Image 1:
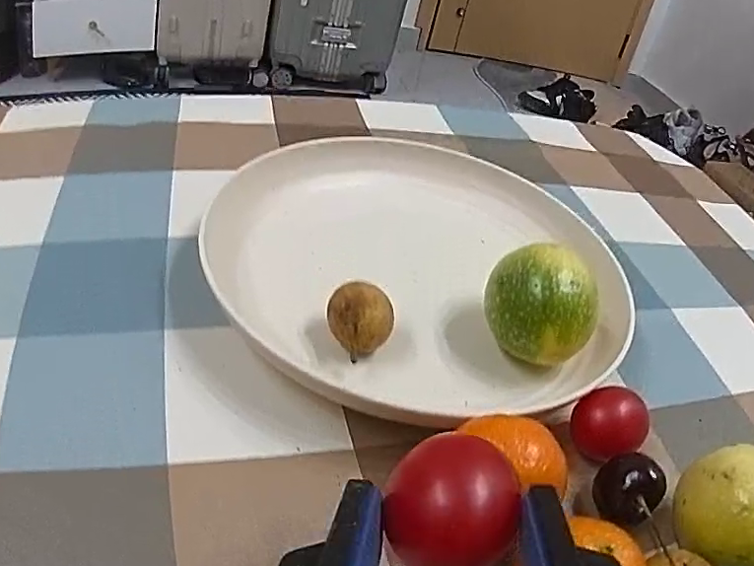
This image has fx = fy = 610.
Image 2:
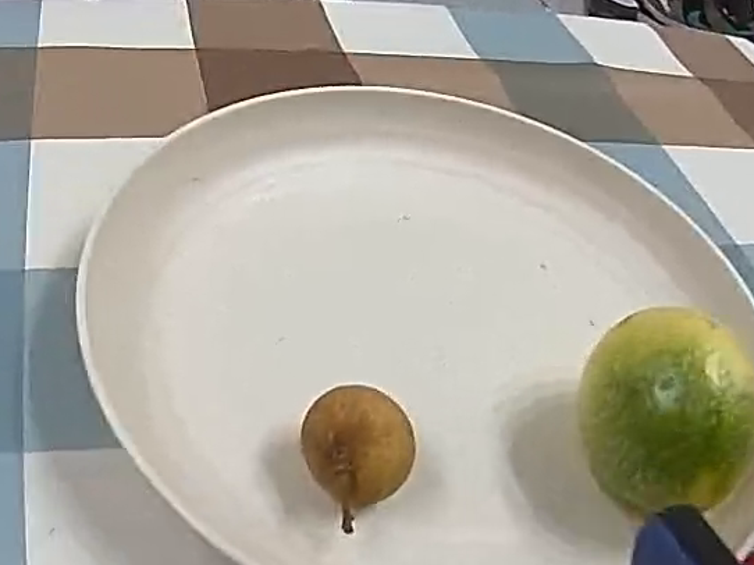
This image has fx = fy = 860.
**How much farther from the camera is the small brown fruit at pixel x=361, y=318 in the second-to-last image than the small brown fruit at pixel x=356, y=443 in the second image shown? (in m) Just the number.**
0.040

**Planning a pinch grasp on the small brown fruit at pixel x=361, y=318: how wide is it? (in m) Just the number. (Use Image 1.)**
0.026

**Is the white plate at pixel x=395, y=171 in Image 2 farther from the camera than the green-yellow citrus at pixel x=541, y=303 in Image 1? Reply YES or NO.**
YES.

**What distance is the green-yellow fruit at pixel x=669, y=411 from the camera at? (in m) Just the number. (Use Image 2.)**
0.177

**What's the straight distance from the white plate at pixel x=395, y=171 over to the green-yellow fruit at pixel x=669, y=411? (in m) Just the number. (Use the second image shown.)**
0.141

